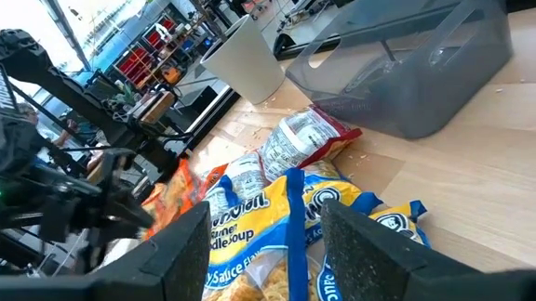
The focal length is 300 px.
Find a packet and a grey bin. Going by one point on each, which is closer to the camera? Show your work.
Packet: at (309, 137), depth: about 34.6 cm
Grey bin: at (422, 49), depth: about 23.7 cm
Comparison: 23.7 < 34.6
Answer: grey bin
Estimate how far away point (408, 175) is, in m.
0.262
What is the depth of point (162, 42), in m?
4.707
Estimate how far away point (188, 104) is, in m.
2.722
